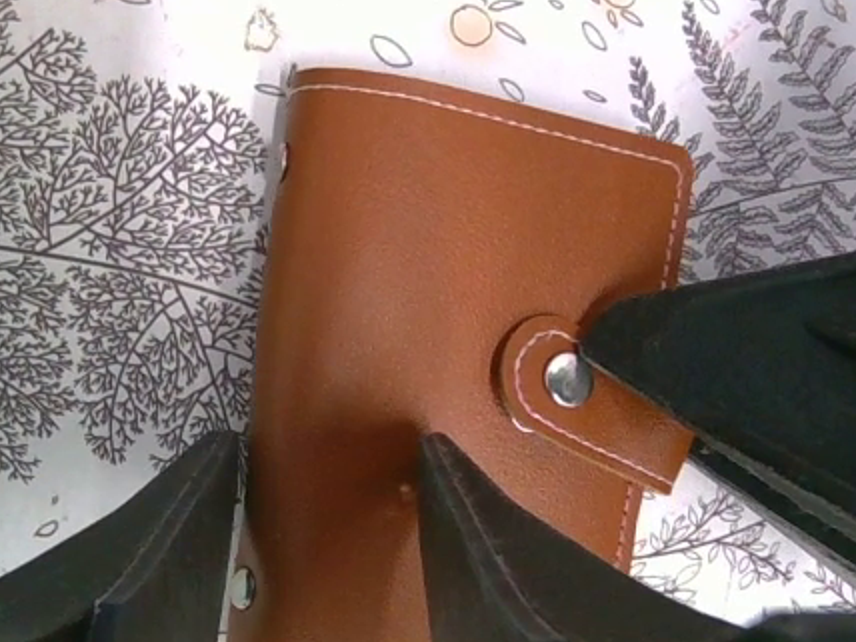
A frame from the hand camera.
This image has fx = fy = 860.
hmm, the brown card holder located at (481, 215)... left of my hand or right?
Right.
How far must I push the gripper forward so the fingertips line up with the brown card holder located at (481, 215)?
Approx. 3.2 centimetres.
